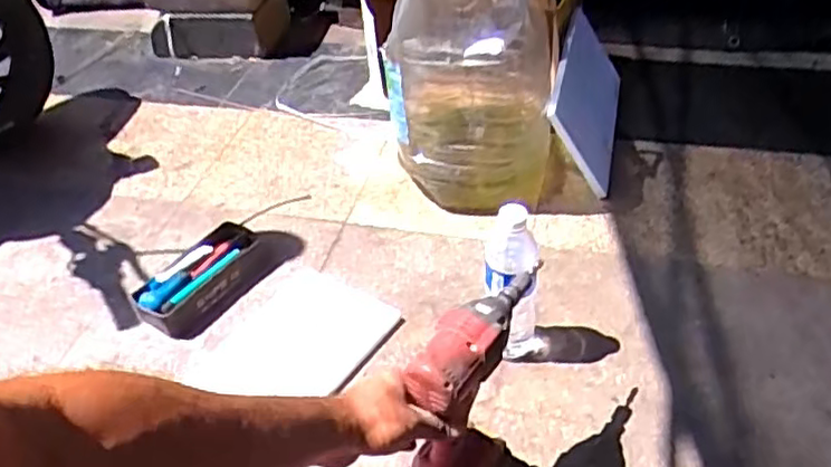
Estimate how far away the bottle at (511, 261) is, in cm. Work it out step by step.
Opposite edges: (507, 202), (519, 359)
True size ≈ 19.5 cm
Size in the image = √((519 - 507)² + (359 - 202)²) = 157 px
Focal length ≈ 720 px
Distance from the camera = focal length · true size / size in the image = 720 · 19.5 / 157 = 89.4 cm
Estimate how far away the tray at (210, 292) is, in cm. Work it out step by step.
Opposite edges: (149, 324), (264, 233)
True size ≈ 21.5 cm
Size in the image = √((264 - 149)² + (324 - 233)²) = 147 px
Distance from the camera = focal length · true size / size in the image = 720 · 21.5 / 147 = 105.3 cm
